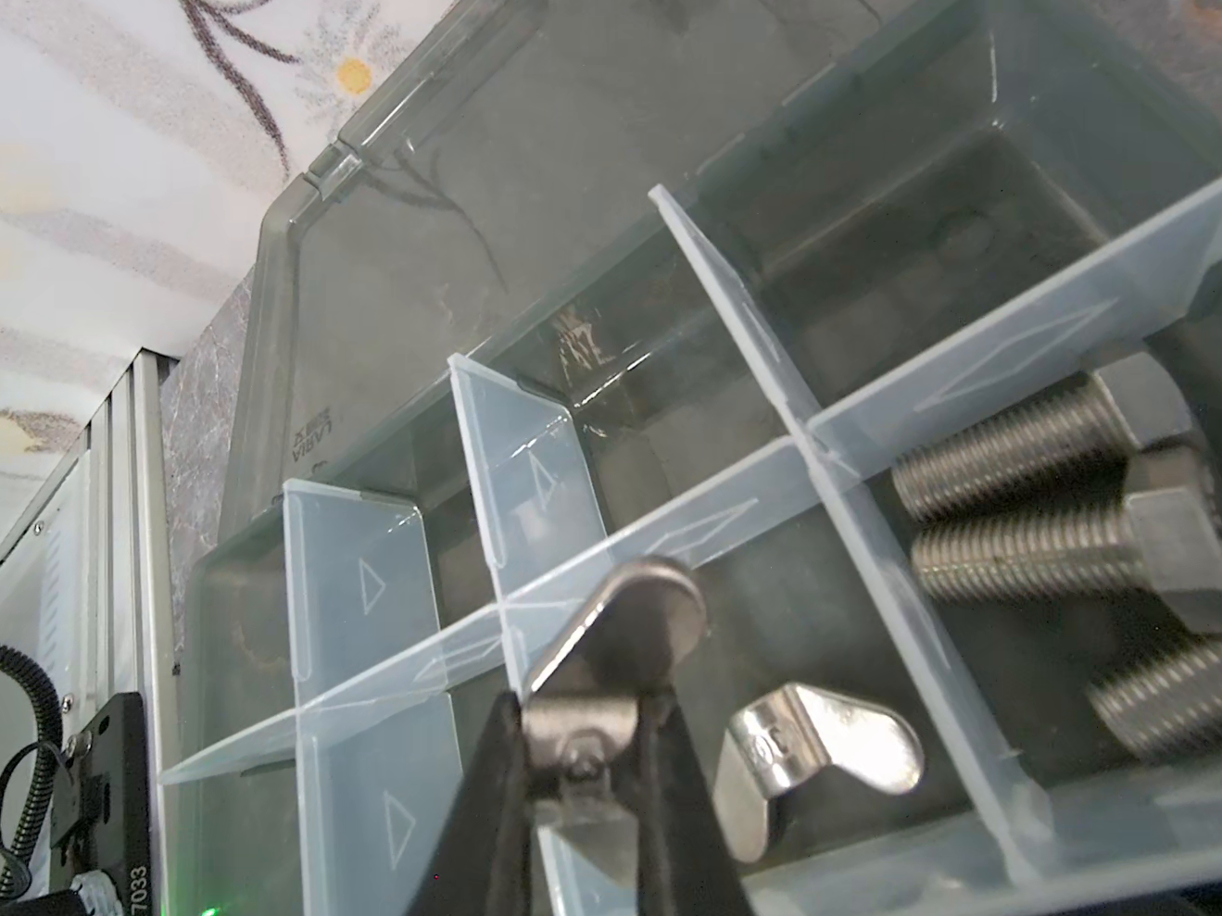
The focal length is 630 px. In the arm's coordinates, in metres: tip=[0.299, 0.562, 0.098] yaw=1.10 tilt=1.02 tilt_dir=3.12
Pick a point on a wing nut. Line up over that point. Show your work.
Wing nut: at (640, 605)
Spot straight below the gripper: (734, 703)
Gap right in the image ≈ 0.018 m, after correcting for the viewing angle (in raw pixels, the point is left of the landing spot)
Gap up in the image ≈ 0.015 m
Image right, in the arm's axes = (cos(yaw), sin(yaw)) = (cos(1.10), sin(1.10)) = (0.454, 0.891)
Image up, in the arm's axes = (-sin(yaw), cos(yaw)) = (-0.891, 0.454)
Move = gap right · image right + gap up · image up = 0.018 · (0.454, 0.891) + 0.015 · (-0.891, 0.454) = (-0.005, 0.023) m
Goal = tip + move = (0.299, 0.562) + (-0.005, 0.023) = (0.294, 0.585) m
Distance to move = √((-0.005)² + 0.023²) = 0.024 m
Already lined up (within 0.02 m)? 0.024 ≥ 0.02, so no
